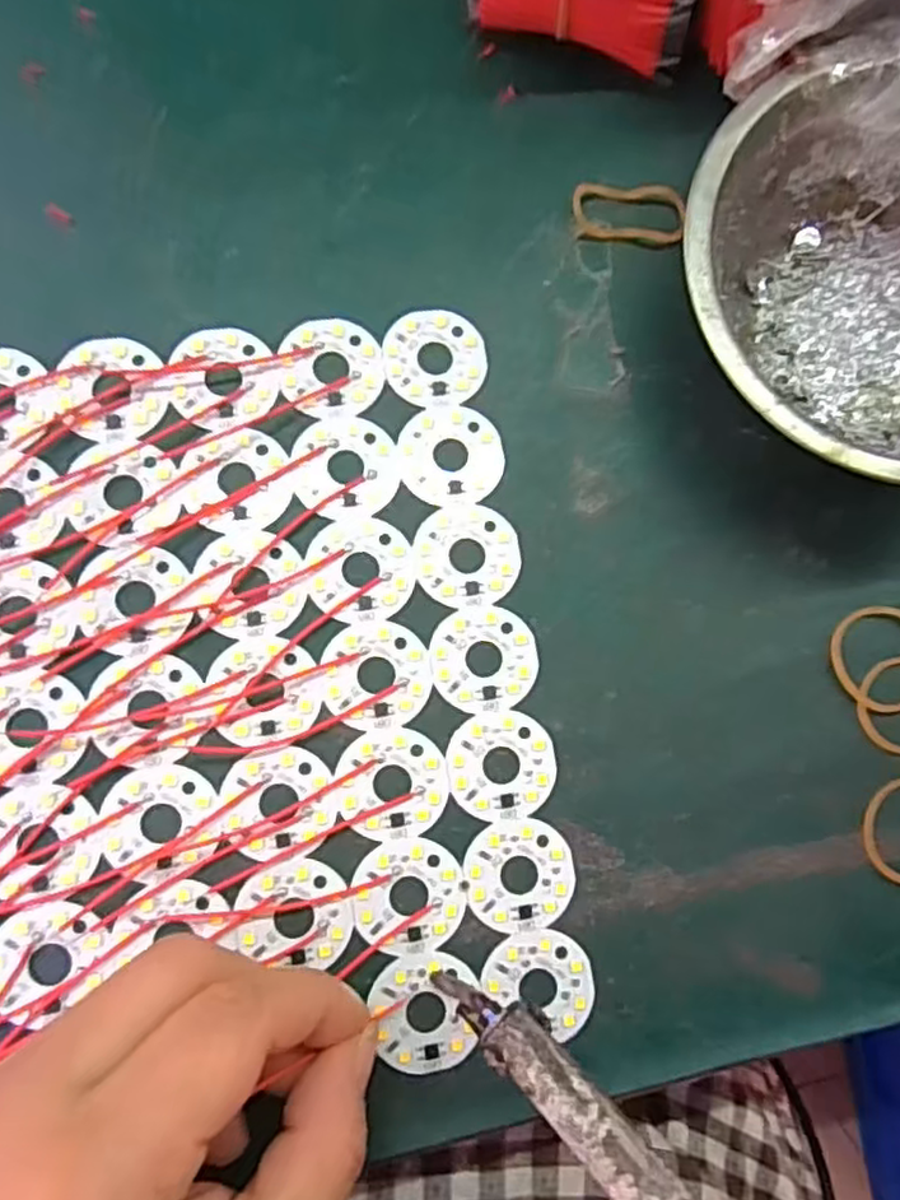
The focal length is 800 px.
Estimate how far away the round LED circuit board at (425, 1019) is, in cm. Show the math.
Edges: (425, 951), (424, 1076)
Real size ~ 3.4 cm
Apparent size = sqrt((425 - 424)**2 + (1076 - 951)**2) = 125 px
Depth = focal length * real size / apparent size = 800 * 3.4 / 125 = 21.8 cm
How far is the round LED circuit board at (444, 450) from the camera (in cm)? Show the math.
Edges: (399, 460), (505, 460)
Real size ~ 3.1 cm
Apparent size = 505 - 399 = 106 px
Depth = focal length * real size / apparent size = 800 * 3.1 / 106 = 23.4 cm
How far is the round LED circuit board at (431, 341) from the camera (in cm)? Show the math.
Edges: (384, 358), (487, 358)
Real size ~ 3.1 cm
Apparent size = 487 - 384 = 103 px
Depth = focal length * real size / apparent size = 800 * 3.1 / 103 = 24.1 cm
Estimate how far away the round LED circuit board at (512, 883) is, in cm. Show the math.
Edges: (521, 818), (521, 932)
Real size ~ 3.2 cm
Apparent size = 932 - 818 = 114 px
Depth = focal length * real size / apparent size = 800 * 3.2 / 114 = 22.5 cm
